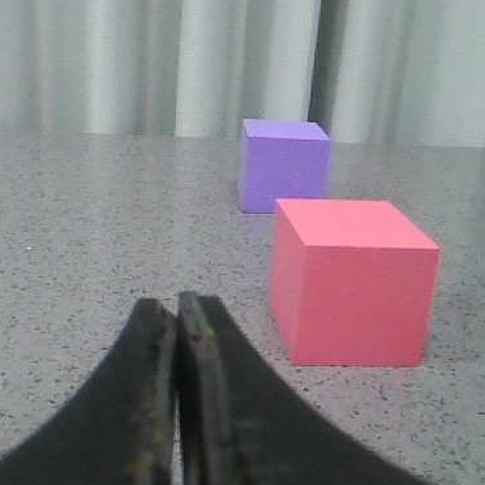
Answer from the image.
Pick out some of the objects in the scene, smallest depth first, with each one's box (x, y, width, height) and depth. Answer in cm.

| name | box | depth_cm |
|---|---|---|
| red block | [269, 198, 170, 168] | 28.5 |
| purple block | [239, 119, 92, 94] | 47.4 |

